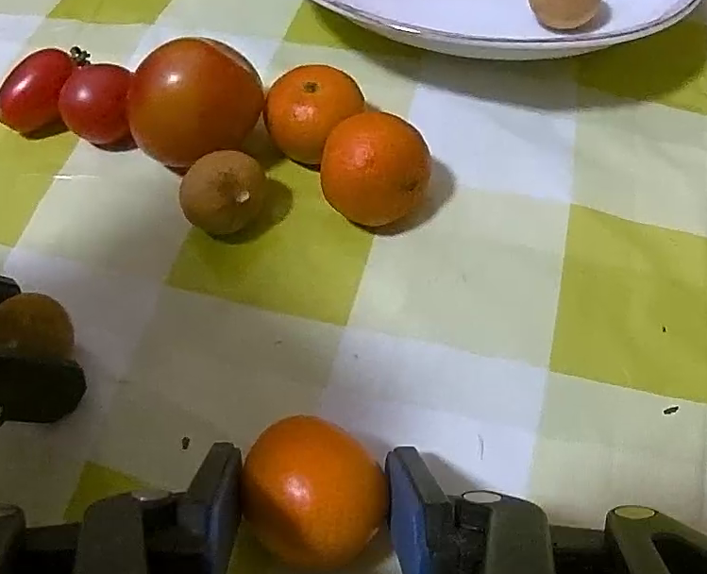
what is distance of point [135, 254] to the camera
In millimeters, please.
about 209 millimeters

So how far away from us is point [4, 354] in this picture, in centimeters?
about 14.5 centimeters

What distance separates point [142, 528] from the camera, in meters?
about 0.086 meters

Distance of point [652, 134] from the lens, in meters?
about 0.226 meters

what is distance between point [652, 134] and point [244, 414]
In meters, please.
about 0.165 meters

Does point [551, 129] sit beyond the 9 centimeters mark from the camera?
yes

